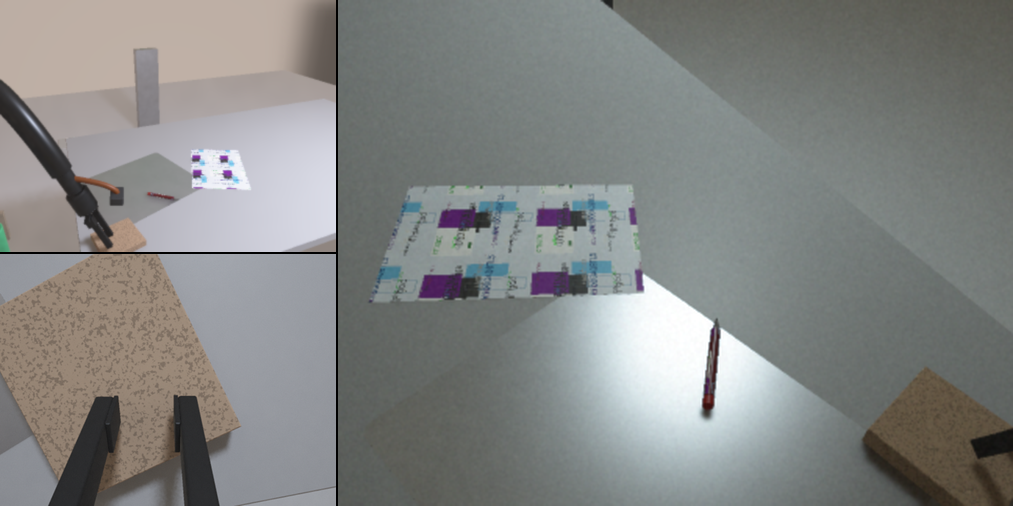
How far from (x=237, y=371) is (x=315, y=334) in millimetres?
51

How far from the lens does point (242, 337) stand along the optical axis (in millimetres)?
171

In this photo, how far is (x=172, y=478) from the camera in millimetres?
181

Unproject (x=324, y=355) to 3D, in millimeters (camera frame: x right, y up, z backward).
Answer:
(95, 15, -171)

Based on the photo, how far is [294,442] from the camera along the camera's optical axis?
17.6cm

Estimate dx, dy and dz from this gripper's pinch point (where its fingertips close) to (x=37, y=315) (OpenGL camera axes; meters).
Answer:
(-0.062, 0.051, -0.008)

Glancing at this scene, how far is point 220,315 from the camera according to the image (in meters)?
0.170

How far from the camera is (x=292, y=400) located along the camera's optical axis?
17.4 cm

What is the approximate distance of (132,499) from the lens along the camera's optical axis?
183 mm

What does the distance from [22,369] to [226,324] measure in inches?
4.84

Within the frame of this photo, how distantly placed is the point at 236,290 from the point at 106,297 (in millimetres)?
78

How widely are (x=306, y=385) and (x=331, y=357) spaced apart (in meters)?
0.022

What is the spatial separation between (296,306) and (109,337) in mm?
113

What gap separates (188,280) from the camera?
0.554 ft

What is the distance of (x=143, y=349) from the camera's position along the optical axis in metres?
0.152

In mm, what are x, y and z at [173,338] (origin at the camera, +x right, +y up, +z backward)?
(3, 23, -151)

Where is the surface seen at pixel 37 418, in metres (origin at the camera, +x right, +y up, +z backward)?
(-0.075, -0.022, -0.158)

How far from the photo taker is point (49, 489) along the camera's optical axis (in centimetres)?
18.4

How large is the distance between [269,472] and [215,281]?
0.407 feet
